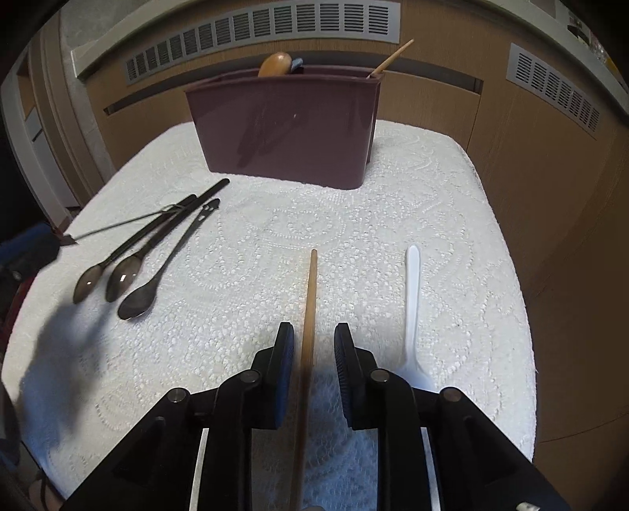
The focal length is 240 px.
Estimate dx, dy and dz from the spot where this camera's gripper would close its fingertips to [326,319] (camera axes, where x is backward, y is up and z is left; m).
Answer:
(-0.009, 0.006, -0.006)

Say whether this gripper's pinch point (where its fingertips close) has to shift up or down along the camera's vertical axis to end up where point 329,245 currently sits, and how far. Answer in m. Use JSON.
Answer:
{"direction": "up", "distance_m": 0.052}

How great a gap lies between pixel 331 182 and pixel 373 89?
0.095 metres

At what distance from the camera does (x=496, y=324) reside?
0.128 meters

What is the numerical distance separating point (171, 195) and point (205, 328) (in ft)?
0.562

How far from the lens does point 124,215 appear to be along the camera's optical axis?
211mm

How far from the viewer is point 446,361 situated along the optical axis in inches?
4.62

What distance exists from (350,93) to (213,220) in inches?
5.90

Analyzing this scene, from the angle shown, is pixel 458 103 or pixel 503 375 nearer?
pixel 503 375

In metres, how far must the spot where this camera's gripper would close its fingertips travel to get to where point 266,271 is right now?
0.056

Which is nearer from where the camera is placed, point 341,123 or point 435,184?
point 341,123

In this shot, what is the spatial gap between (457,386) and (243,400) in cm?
11.5

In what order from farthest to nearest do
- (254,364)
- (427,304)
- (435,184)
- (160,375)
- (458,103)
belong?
(458,103) > (435,184) > (427,304) > (160,375) > (254,364)

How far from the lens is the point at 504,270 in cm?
15.4

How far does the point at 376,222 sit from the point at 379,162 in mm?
105

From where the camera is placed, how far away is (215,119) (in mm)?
187

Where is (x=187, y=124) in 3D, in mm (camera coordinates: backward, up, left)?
(-386, 292, 257)

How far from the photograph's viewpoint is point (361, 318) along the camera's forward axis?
13.8 cm

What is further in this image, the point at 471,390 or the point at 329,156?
the point at 329,156

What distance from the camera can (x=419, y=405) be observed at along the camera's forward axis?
0.067 m

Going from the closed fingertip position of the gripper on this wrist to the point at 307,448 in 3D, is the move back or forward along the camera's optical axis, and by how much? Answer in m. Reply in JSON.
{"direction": "back", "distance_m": 0.035}

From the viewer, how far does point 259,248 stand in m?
0.173

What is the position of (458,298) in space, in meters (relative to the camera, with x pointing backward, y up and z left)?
(-0.142, -0.021, -0.099)

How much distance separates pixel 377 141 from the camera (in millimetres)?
283

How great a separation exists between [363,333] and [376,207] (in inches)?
4.43

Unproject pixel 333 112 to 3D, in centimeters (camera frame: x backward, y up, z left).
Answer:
(-15.6, 11.7, -1.6)

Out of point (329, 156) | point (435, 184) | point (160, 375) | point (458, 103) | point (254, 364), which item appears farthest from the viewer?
point (458, 103)
